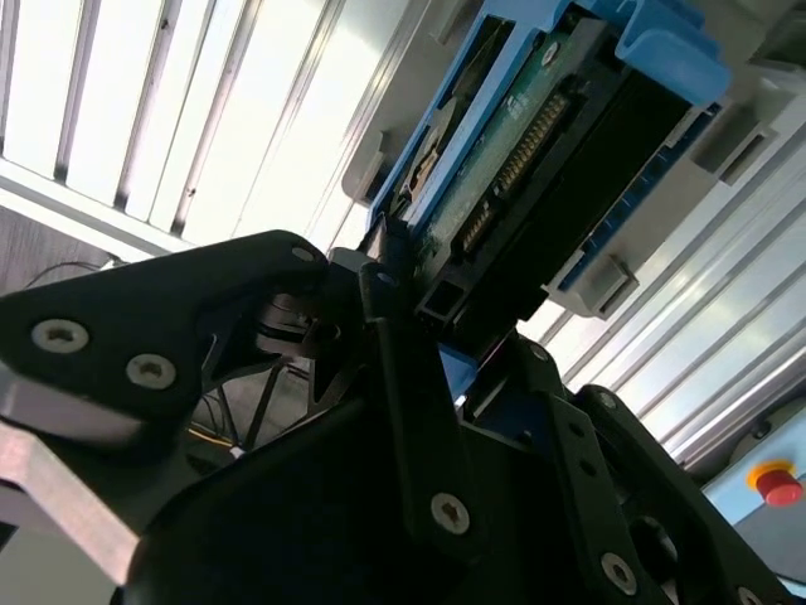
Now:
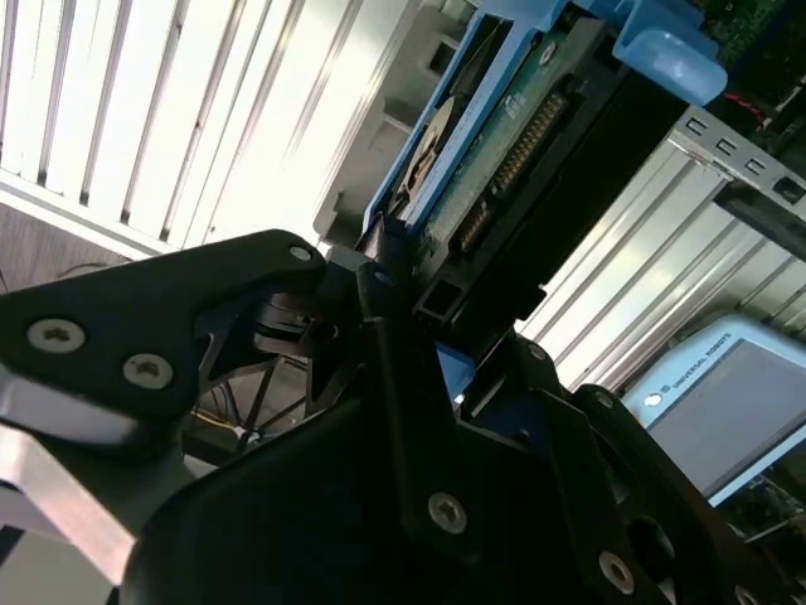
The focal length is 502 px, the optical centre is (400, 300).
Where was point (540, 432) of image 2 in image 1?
on the gripper
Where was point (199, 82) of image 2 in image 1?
out of view
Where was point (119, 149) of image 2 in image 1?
[43, 62]
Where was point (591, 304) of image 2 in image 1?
[736, 303]
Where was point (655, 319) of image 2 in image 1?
out of view
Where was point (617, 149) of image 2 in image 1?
on the gripper
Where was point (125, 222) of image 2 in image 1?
[62, 181]
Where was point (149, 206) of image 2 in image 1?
[96, 155]
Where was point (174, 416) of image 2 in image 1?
on the gripper
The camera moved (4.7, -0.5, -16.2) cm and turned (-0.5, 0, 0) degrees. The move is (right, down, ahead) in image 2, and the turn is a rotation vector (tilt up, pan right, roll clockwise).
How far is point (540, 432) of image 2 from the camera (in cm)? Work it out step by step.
Same point in image 1: it moves with the camera, so can't triangulate
Estimated depth ~ 9.4 cm
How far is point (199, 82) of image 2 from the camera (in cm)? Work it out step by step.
Same point in image 1: out of view, so can't triangulate
Estimated depth ~ 42.2 cm
